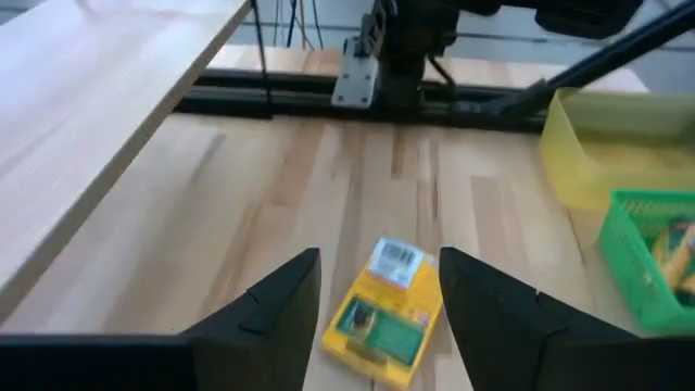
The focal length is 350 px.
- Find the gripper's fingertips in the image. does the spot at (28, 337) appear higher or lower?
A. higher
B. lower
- B.
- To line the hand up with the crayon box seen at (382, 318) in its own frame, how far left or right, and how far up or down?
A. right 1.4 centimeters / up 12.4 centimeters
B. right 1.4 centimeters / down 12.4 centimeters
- B.
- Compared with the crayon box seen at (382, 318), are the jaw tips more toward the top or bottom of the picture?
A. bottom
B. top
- B.
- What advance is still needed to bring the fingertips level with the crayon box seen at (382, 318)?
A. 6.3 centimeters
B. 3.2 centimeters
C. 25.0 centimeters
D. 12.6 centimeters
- D.
